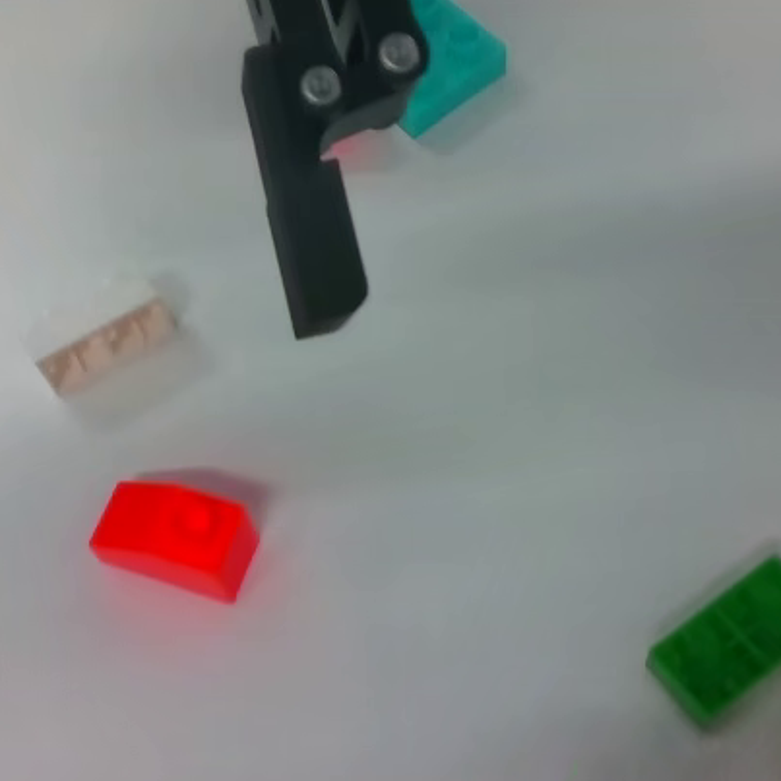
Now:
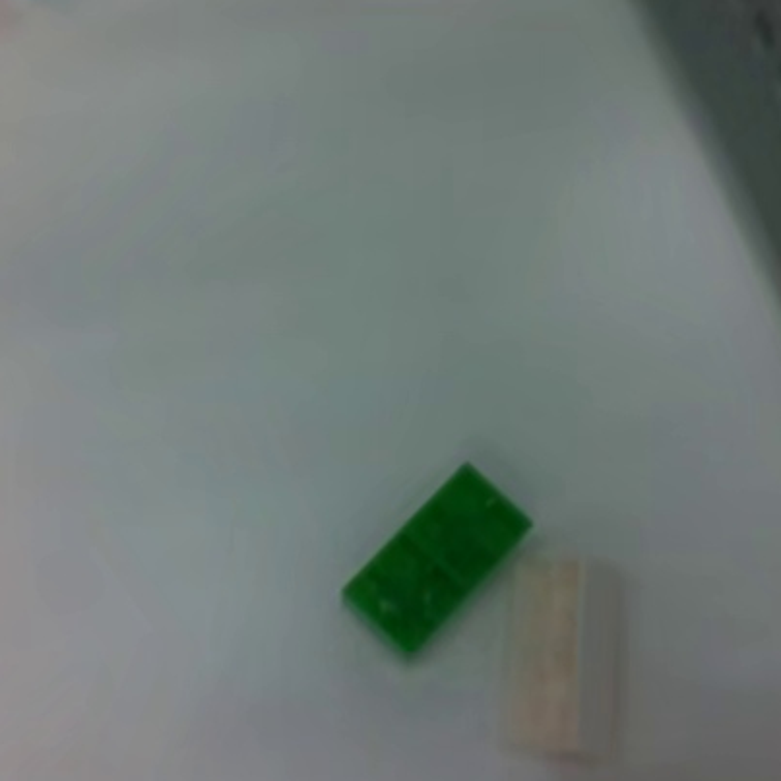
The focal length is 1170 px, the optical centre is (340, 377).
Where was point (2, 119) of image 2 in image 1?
[387, 235]
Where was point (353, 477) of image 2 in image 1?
[663, 557]
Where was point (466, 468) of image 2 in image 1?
[773, 559]
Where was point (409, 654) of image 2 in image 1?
[709, 717]
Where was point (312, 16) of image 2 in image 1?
[655, 167]
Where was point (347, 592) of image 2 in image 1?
[653, 654]
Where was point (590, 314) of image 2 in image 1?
out of view
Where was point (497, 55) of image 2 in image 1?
out of view
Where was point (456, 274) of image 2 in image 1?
[772, 391]
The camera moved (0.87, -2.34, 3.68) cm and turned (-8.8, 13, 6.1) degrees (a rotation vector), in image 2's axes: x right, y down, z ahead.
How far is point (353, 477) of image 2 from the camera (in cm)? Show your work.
In image 1: (663, 557)
Lens distortion: small
Without the rotation = (663, 557) rotated by (8.8, -13, -6.1) degrees = (395, 352)
Parallax in y = 352 - 477 = -125 px
Pixels from centre = 352 - 377 = -25 px
Depth = (focal length * move down - pixels from centre * move ahead) / parallax = (1170 * (-2.34) - (-25) * 3.68) / (-125) = (-2737.8 - (-92)) / (-125) = -2645.8 / (-125) = 21.2 cm
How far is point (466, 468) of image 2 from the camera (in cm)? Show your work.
In image 1: (773, 559)
Lens distortion: small
Without the rotation = (773, 559) rotated by (8.8, -13, -6.1) degrees = (494, 342)
Parallax in y = 342 - 468 = -126 px
Pixels from centre = 342 - 377 = -35 px
Depth = (focal length * move down - pixels from centre * move ahead) / parallax = (1170 * (-2.34) - (-35) * 3.68) / (-126) = (-2737.8 - (-128.8)) / (-126) = -2609 / (-126) = 20.7 cm
